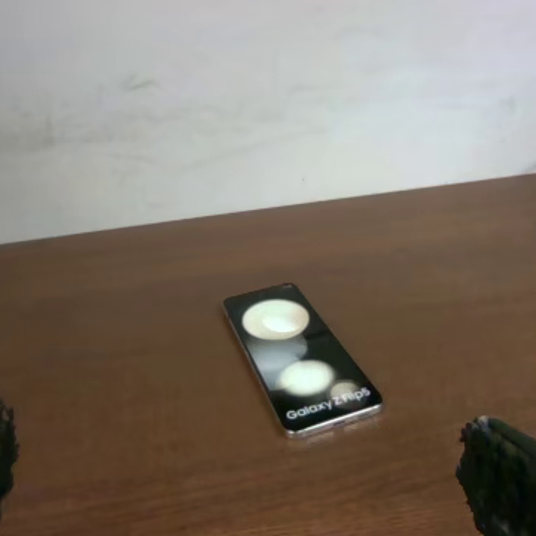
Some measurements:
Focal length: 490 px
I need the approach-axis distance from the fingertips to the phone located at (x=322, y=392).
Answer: 18.9 cm
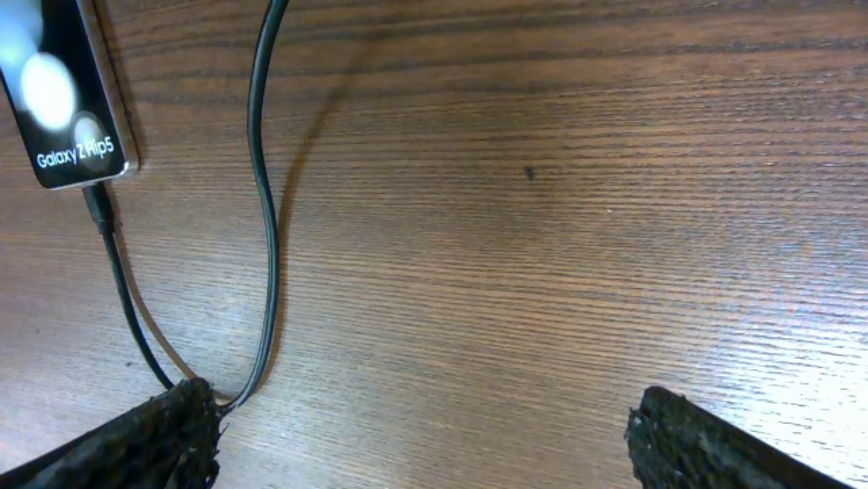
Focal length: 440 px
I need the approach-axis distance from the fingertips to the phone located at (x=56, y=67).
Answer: 14.5 cm
